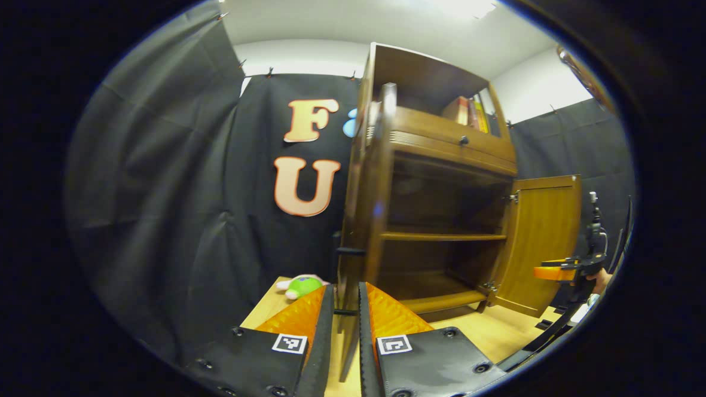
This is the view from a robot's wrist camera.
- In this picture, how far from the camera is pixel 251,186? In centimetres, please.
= 94.9
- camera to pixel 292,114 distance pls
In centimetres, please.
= 96.3
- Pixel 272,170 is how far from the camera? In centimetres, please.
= 96.9
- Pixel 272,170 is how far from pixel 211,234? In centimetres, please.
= 51.8
